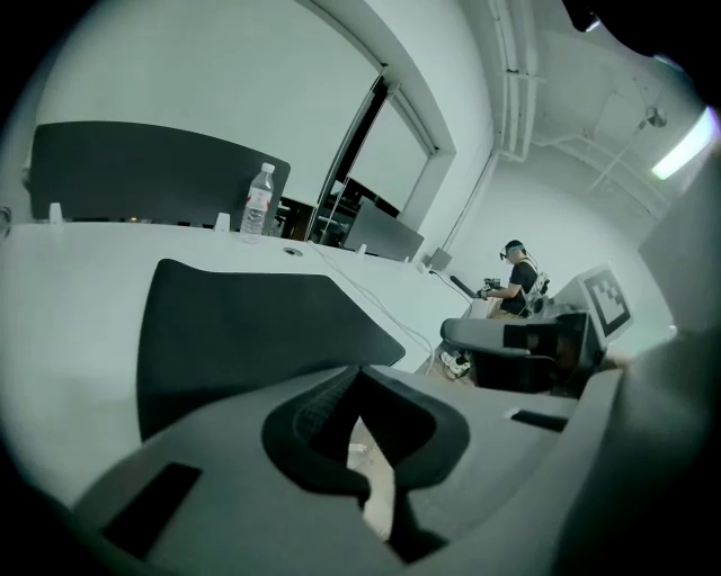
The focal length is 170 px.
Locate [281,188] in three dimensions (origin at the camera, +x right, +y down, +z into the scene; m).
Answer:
(-0.244, -0.307, 0.464)

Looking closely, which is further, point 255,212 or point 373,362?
point 255,212

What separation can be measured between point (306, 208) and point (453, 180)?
1.35 m

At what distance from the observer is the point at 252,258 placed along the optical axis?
1.256ft

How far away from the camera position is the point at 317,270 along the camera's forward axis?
0.49 meters

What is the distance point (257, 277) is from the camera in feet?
1.06

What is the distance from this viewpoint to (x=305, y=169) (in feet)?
2.11

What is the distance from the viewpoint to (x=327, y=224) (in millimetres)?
974

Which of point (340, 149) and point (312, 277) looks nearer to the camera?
point (312, 277)

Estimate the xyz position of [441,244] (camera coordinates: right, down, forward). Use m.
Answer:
(1.086, -0.552, 2.102)

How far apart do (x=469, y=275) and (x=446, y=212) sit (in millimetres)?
1093

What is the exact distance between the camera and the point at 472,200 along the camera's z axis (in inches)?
74.66

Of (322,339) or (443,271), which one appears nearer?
(322,339)

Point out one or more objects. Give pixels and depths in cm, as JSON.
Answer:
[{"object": "mat", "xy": [247, 326], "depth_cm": 21.8}]

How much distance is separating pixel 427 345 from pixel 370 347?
0.18m

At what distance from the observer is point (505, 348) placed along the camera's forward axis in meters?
0.10

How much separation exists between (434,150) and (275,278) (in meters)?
1.64

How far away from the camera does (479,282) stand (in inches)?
84.13
